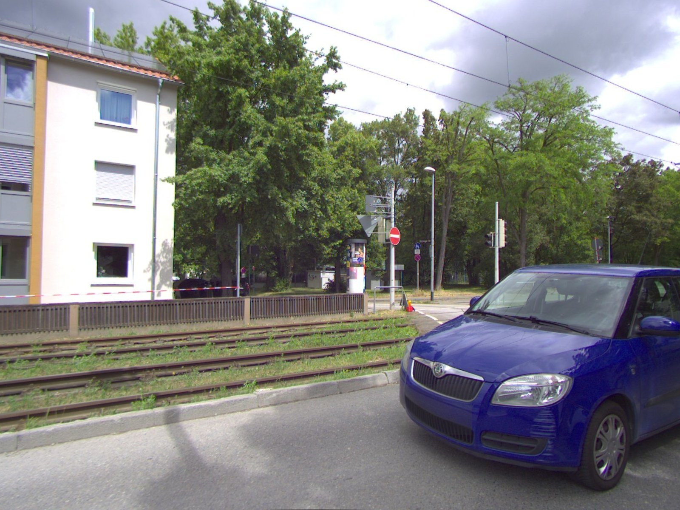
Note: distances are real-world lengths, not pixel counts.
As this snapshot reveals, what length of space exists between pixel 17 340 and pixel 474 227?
132 ft

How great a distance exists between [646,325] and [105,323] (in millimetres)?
9648

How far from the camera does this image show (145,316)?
9.65m

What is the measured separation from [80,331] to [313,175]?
1106cm

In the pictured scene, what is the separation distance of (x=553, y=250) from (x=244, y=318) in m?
38.3

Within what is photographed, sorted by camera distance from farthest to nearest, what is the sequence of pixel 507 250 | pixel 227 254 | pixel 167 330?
1. pixel 507 250
2. pixel 227 254
3. pixel 167 330

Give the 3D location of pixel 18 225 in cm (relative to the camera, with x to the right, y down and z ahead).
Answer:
(-979, -87, 1224)

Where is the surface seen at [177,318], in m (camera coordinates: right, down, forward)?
(-4.01, 1.49, 10.11)

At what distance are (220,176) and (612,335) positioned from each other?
498 inches

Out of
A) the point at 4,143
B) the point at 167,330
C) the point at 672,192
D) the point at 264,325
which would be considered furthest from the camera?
the point at 672,192

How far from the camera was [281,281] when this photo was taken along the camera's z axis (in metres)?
46.4

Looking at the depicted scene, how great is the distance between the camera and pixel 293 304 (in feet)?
39.2

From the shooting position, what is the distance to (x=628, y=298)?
4208 millimetres

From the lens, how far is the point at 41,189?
12913mm

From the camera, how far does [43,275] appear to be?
12.9 m

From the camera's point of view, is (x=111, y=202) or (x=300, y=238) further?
(x=300, y=238)

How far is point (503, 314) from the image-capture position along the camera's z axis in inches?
154

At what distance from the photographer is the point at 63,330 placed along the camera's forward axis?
8.72m

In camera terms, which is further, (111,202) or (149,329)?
(111,202)

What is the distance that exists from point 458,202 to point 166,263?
28759 mm

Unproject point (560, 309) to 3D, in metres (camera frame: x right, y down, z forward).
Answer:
(2.56, 0.61, 5.02)

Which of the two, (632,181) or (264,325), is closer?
(264,325)

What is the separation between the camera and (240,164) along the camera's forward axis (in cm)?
1396
